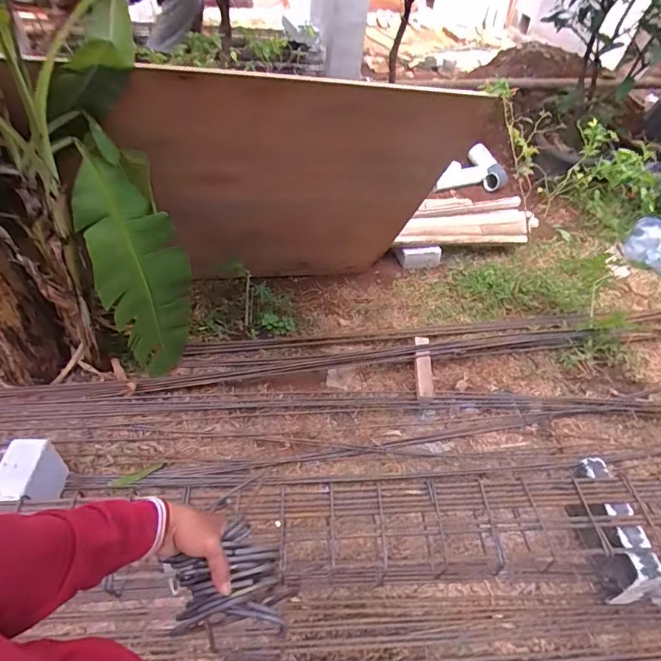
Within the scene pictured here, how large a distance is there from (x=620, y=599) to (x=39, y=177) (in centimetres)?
192.7

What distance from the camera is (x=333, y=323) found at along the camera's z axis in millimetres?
2246

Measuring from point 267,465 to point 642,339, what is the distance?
1.74m

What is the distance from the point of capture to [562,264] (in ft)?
8.38

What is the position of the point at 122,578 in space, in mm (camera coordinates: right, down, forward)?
(-502, 598, 1120)

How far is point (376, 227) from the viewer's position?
201.9cm

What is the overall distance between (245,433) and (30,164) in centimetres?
105.1

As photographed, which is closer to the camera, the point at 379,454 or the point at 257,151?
the point at 257,151

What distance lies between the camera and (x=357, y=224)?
6.324ft

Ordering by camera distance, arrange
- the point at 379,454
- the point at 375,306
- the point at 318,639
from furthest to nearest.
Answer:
the point at 375,306 > the point at 379,454 > the point at 318,639

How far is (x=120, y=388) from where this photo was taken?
167.2 centimetres

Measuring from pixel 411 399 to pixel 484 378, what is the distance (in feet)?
1.17

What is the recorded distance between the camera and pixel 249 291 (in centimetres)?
207.0

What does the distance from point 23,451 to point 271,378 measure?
850mm

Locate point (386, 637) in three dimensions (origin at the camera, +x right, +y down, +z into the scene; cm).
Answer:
(15.6, 85.4, 129.5)

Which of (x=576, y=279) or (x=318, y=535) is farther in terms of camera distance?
(x=576, y=279)

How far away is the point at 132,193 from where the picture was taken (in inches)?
52.32

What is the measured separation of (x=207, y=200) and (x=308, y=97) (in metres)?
0.58

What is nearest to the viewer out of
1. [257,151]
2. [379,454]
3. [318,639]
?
[318,639]

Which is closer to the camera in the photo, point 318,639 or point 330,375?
point 318,639

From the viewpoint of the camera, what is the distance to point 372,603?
134.6cm

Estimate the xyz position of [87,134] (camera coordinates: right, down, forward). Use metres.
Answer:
(-0.625, -0.503, 1.195)

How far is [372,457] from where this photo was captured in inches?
66.27
